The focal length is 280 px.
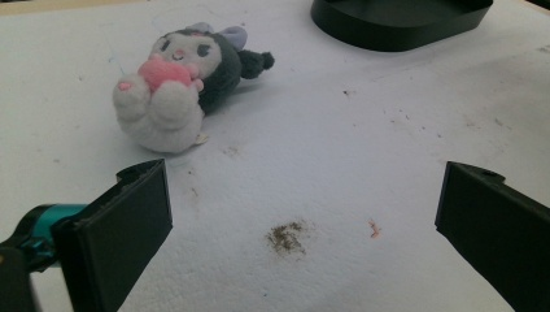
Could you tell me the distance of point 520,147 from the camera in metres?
0.24

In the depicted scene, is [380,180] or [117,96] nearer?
[117,96]

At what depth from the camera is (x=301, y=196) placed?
0.19 m

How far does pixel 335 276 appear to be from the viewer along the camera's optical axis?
155mm

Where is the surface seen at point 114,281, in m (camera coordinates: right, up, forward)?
(-0.037, -0.029, 0.064)

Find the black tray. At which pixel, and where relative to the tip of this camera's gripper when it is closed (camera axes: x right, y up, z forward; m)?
(400, 20), offset (0.167, 0.199, 0.281)

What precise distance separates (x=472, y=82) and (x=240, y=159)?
0.910ft

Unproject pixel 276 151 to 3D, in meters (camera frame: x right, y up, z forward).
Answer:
(0.001, 0.004, 0.209)

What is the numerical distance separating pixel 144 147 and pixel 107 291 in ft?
0.49

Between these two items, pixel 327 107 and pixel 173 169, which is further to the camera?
pixel 327 107

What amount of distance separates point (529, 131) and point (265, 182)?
258 mm

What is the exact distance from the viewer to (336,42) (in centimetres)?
32.9

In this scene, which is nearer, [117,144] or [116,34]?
[117,144]

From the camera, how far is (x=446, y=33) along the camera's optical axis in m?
0.36

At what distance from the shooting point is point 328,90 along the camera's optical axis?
0.872ft

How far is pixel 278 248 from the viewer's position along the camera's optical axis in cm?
16.1

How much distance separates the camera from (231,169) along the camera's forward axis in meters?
0.19

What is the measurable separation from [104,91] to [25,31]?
13.0 centimetres
